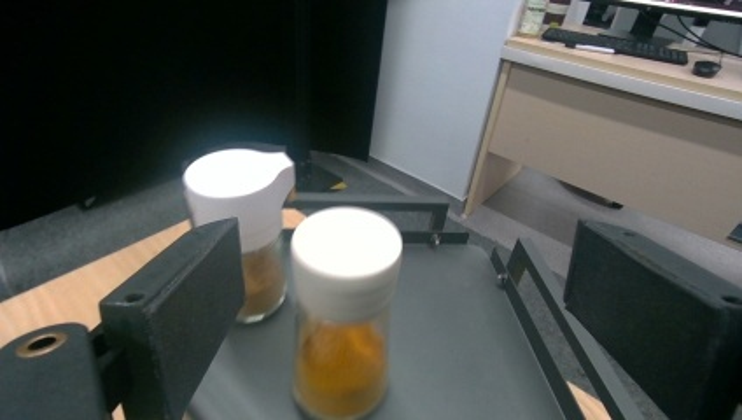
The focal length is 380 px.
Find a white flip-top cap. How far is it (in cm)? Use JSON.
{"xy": [238, 179], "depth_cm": 23.7}
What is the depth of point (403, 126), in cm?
178.6
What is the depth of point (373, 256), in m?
0.184
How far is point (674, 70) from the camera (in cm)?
112.3
